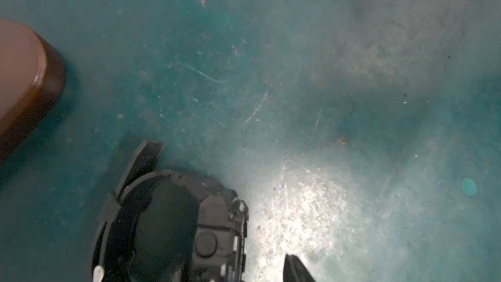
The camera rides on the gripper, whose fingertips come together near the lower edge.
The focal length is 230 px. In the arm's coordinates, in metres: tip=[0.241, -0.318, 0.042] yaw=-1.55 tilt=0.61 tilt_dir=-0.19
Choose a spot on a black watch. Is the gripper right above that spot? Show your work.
Black watch: pixel (217, 242)
Where the gripper would land: (236, 268)
Offset right in the image ≈ -0.009 m
Offset up in the image ≈ 0.015 m
Image right, in the arm's axes = (cos(yaw), sin(yaw)) = (cos(-1.55), sin(-1.55)) = (0.021, -1.000)
Image up, in the arm's axes = (-sin(yaw), cos(yaw)) = (1.000, 0.021)
Move = offset right × image right + offset up × image up = -0.009 × (0.021, -1.000) + 0.015 × (1.000, 0.021) = (0.015, 0.009) m
Goal = tip + move = (0.241, -0.318) + (0.015, 0.009) = (0.256, -0.309) m
Length of the move = √(0.015² + 0.009²) = 0.017 m
Lined up (within 0.02 m)? 0.017 < 0.02, so yes
